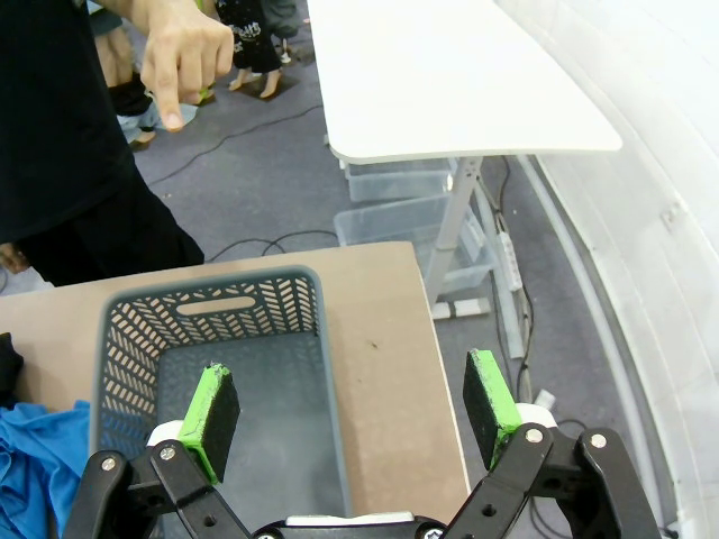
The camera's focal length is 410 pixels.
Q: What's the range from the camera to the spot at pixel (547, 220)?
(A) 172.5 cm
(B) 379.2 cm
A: A
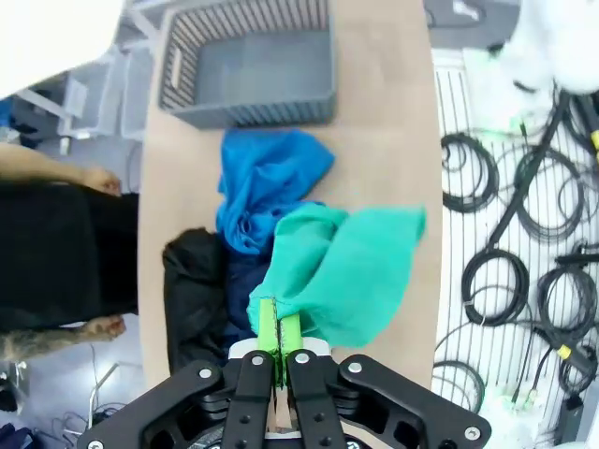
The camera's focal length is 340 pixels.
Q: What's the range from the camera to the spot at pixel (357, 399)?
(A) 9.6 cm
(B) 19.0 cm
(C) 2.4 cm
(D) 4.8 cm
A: A
